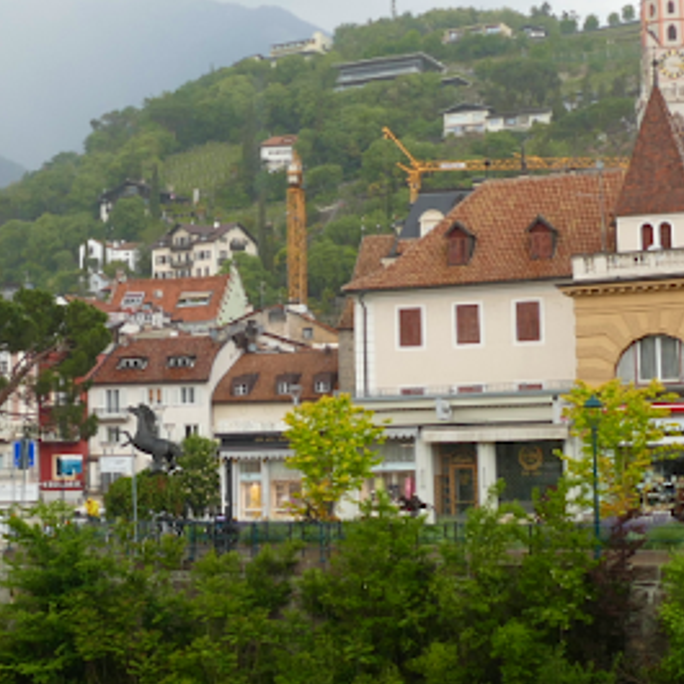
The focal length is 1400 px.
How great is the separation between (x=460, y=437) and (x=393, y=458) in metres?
2.54

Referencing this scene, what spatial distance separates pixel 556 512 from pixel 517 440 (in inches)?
755

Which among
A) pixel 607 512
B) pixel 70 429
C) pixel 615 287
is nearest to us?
pixel 607 512

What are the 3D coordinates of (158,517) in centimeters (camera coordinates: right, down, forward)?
(-446, 427, 3395)

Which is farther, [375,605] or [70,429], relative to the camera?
[70,429]

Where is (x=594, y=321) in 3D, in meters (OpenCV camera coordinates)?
(7.76, -0.64, 44.33)

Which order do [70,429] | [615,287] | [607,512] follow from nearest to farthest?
[607,512] → [615,287] → [70,429]

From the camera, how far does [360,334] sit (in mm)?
49231

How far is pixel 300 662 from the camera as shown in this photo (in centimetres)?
2799

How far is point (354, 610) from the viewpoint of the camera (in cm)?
2812

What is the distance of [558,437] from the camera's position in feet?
151

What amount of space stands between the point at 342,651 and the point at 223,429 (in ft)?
162

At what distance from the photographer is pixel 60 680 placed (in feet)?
97.5

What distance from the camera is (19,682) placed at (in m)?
29.9

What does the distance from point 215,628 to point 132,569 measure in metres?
2.45

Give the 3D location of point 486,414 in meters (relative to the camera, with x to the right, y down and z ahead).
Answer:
(4.73, 2.39, 47.21)

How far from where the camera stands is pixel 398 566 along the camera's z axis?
27913 mm

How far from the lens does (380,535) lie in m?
28.2

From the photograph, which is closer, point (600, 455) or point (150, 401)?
point (600, 455)

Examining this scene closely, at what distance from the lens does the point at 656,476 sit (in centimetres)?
3851

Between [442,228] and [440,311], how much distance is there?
3.37m

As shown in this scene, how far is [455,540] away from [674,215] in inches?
758

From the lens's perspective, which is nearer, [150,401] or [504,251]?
[504,251]
